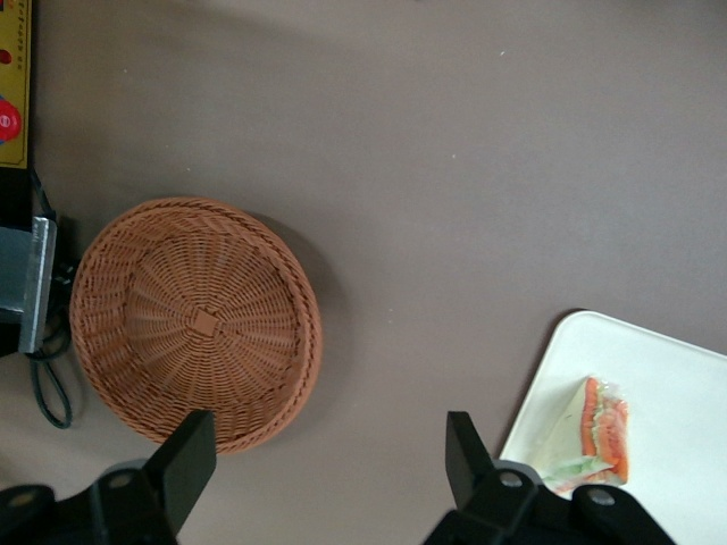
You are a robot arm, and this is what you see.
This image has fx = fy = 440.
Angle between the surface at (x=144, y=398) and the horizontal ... 59 deg
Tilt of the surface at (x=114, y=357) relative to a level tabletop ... 59 deg
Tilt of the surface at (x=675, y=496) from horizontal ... 0 deg
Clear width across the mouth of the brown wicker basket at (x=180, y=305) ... 0.272 meters
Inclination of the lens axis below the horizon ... 79 deg
